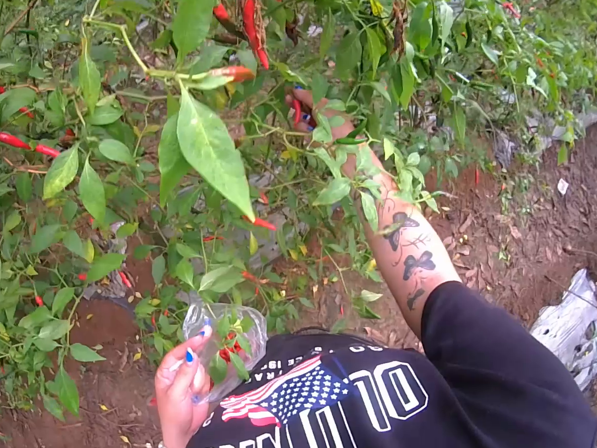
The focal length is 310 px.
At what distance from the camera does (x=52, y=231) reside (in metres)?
0.258

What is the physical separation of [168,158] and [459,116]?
1.170 ft

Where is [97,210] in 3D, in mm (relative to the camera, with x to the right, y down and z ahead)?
(-129, -13, 169)

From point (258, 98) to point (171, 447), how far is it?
419mm

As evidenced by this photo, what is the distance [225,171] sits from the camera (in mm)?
116

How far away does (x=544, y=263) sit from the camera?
1455 millimetres

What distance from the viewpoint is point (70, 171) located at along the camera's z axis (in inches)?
6.26

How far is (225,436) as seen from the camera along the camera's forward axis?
21.1 cm

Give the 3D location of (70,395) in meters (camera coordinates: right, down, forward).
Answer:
(-0.257, 0.187, 0.236)

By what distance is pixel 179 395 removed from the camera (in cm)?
27.7

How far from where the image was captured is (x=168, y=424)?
271 millimetres

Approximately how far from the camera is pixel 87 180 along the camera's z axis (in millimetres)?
158

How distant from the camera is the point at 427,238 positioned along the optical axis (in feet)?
1.118

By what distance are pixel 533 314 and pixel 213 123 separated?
182.4 centimetres

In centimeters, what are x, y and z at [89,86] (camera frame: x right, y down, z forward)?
(-12.0, -8.8, 14.0)

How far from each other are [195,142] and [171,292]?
0.528 metres
